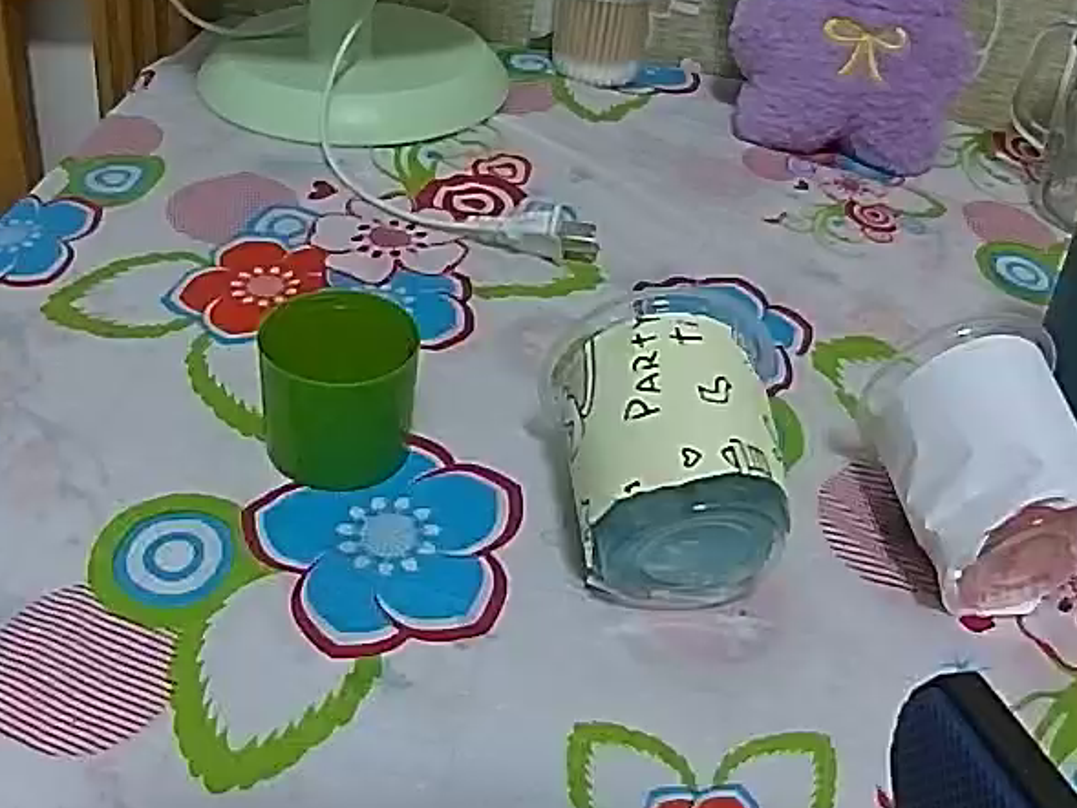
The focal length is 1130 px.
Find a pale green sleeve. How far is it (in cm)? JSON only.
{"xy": [668, 448], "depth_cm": 29.8}
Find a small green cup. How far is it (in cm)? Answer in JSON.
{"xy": [339, 388], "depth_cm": 34.2}
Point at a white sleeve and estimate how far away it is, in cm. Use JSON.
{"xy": [993, 461], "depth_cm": 30.7}
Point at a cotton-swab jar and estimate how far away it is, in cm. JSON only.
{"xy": [600, 13], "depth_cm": 63.4}
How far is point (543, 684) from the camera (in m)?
0.31
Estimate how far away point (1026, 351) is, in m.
0.33
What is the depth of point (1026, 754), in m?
0.09
